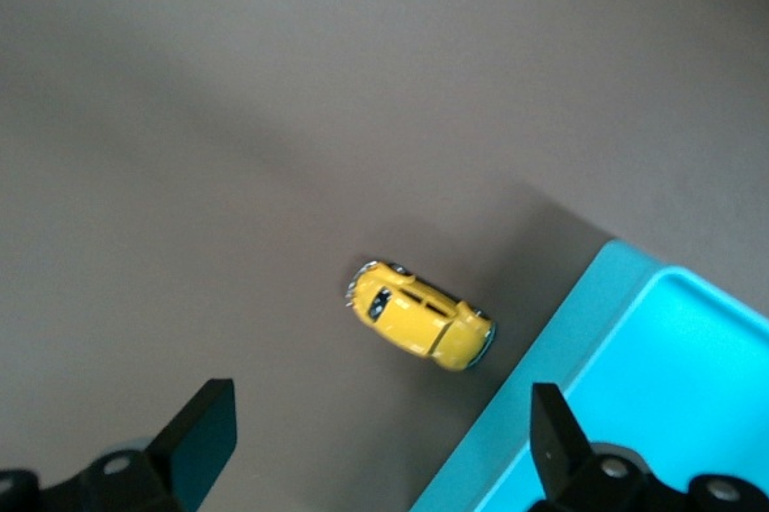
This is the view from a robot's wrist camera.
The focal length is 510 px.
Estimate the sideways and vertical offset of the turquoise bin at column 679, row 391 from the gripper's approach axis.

21.9 centimetres right; 11.1 centimetres down.

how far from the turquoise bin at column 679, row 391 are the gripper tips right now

Roughly 33.1 centimetres.

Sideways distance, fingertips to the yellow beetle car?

1.3 centimetres right.

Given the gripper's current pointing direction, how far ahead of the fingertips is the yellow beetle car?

Roughly 19.0 centimetres.

